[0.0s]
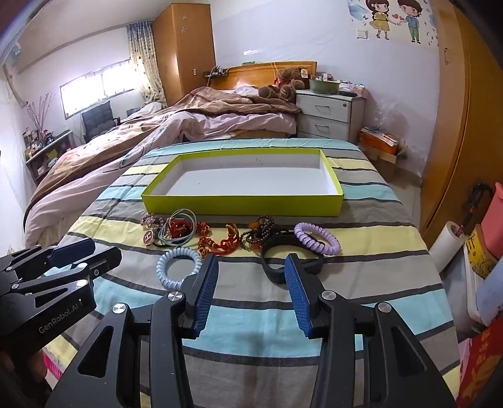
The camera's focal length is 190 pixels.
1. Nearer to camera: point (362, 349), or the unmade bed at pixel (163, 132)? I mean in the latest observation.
Point (362, 349) is in front.
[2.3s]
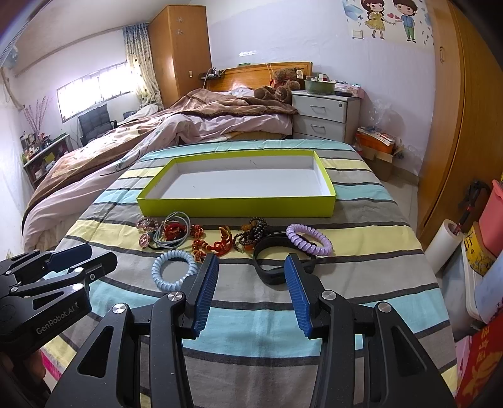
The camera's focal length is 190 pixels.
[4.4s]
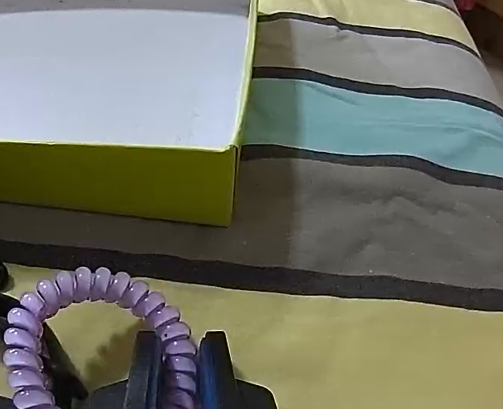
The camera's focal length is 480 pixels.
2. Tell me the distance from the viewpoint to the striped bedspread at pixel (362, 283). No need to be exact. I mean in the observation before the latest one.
I'd estimate 16 centimetres.
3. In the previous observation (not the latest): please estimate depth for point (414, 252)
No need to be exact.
Roughly 17 centimetres from the viewpoint.
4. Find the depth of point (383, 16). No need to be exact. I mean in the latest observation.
25 centimetres, roughly.
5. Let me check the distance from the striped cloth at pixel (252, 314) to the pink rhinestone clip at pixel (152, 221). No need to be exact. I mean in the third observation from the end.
I get 19 centimetres.
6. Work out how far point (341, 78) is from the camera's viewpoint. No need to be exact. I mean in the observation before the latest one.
The depth is 119 centimetres.
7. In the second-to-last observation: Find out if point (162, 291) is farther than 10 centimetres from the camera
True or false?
True
